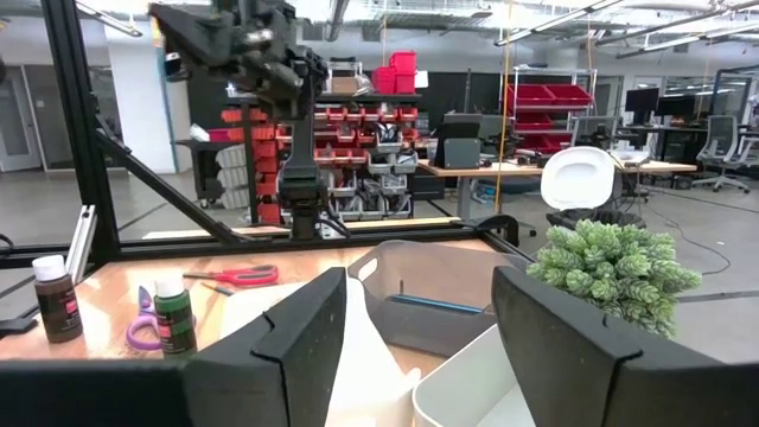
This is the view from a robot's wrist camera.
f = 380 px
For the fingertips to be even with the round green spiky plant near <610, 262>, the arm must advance 24 cm.
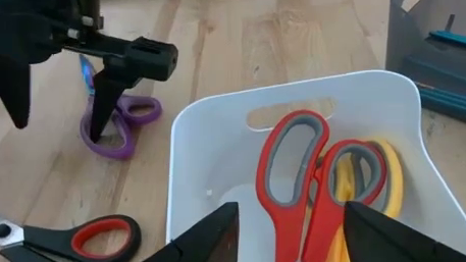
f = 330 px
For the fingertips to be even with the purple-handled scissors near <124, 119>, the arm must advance 20 cm.
